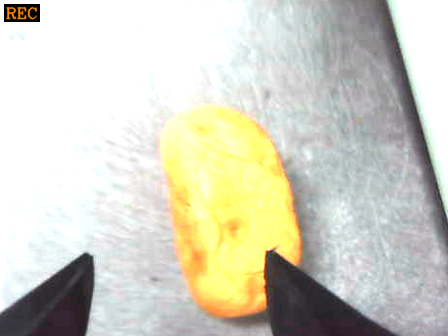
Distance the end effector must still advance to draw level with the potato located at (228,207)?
4.8 centimeters.
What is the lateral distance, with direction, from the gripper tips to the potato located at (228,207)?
Right by 1.9 centimeters.
